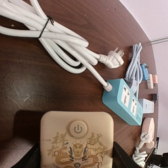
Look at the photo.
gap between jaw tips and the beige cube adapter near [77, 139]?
It's 2.1 cm.

